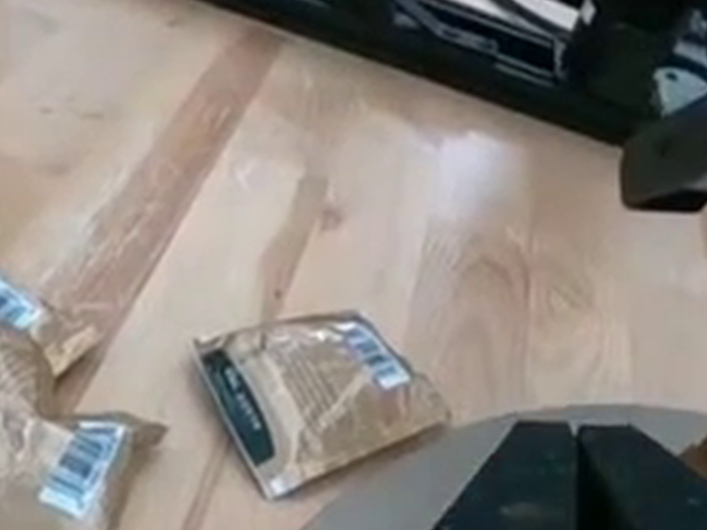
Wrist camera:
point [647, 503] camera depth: 78 mm.
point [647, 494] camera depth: 80 mm.
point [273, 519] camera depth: 289 mm.
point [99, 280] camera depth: 348 mm.
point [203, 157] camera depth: 419 mm.
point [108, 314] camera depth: 336 mm.
